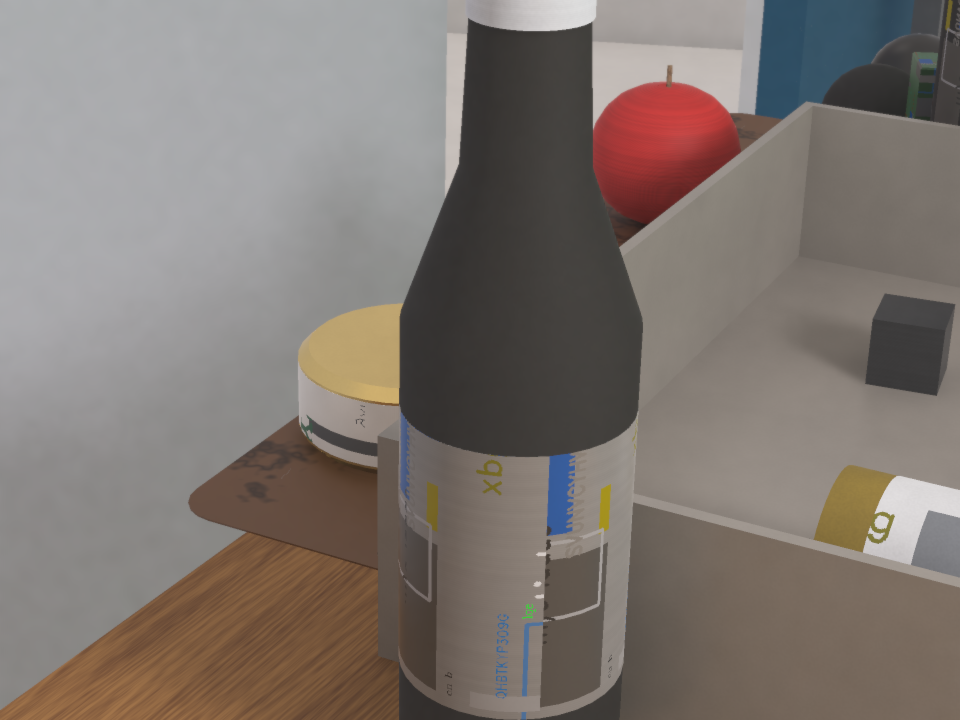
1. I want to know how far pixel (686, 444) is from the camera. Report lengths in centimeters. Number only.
70
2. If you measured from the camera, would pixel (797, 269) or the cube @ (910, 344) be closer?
cube @ (910, 344)
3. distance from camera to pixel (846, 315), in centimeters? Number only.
82
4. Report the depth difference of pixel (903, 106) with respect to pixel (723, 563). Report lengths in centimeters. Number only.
45
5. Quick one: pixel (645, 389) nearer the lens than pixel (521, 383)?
Nope
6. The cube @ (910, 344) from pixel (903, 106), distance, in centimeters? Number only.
26
